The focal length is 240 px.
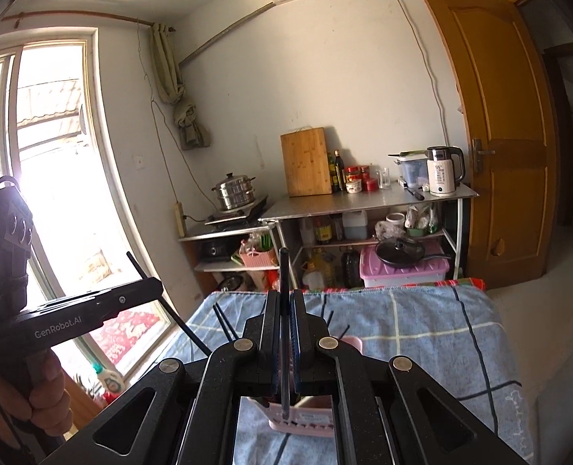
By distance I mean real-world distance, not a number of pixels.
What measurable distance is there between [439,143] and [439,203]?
404 mm

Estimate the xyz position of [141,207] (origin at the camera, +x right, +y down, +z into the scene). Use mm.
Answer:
(-903, -161, 1280)

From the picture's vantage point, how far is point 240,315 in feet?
1.959

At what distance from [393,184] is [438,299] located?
3.569 ft

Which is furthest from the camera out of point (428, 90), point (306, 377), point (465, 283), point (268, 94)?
point (268, 94)

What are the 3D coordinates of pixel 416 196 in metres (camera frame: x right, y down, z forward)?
(0.654, -0.181, 1.061)

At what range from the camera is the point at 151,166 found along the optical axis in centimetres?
134.4

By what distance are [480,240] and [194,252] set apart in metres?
1.932

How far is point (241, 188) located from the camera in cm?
147.7

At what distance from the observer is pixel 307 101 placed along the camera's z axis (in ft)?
4.642

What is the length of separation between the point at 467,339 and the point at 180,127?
198.5 cm

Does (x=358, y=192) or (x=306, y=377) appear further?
(x=358, y=192)

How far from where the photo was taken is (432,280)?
1134 mm

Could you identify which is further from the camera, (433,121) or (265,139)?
(265,139)

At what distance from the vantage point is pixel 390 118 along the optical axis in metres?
1.298

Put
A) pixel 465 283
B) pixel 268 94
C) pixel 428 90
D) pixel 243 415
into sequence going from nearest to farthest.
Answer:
pixel 243 415 → pixel 465 283 → pixel 428 90 → pixel 268 94

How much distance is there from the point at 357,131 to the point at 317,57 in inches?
23.20

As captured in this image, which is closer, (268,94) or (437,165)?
(437,165)

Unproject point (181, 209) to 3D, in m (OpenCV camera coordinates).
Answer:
(-0.727, -0.160, 1.528)

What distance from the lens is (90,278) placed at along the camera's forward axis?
9.461ft

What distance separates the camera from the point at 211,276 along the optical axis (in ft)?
5.821

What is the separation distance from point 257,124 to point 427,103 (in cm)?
119.2

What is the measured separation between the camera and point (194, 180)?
1709 millimetres
